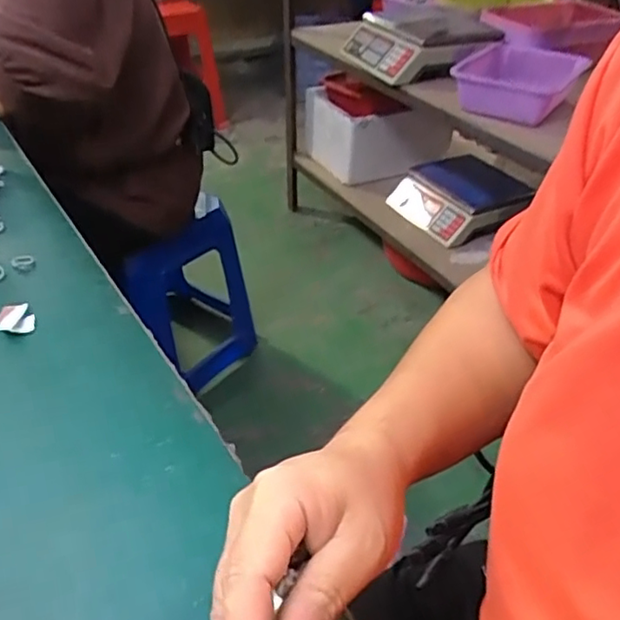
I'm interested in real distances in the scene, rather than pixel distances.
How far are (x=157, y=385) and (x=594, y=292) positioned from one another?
1.024ft

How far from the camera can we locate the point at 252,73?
226.9 centimetres

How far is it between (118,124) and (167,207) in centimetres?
19.8

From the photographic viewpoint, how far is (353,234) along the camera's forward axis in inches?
72.10

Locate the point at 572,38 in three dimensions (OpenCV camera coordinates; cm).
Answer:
(53.1, -54.8, 124.0)

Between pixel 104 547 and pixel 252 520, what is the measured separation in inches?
6.23

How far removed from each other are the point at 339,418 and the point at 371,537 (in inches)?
43.84

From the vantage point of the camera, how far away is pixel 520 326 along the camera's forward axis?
334 mm

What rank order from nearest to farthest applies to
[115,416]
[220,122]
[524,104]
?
1. [115,416]
2. [524,104]
3. [220,122]

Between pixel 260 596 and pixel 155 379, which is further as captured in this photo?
pixel 155 379

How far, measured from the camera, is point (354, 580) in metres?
0.24

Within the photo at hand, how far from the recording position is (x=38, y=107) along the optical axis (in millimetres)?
840

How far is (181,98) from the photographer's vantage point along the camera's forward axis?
1.00 m

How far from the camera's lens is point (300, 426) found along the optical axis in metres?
1.33

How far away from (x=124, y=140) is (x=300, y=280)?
0.72m

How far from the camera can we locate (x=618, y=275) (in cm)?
22.7

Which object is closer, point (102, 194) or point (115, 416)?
point (115, 416)

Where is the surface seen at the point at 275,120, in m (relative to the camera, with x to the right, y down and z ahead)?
(-0.124, -0.684, 2.212)

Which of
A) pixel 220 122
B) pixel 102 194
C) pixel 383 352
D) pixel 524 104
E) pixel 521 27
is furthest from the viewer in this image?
pixel 220 122

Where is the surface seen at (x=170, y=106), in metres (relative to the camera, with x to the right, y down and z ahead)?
(-0.226, -0.330, 0.994)

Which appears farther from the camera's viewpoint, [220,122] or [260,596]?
[220,122]

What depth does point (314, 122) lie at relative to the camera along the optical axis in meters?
1.66

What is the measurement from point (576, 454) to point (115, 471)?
0.908 feet
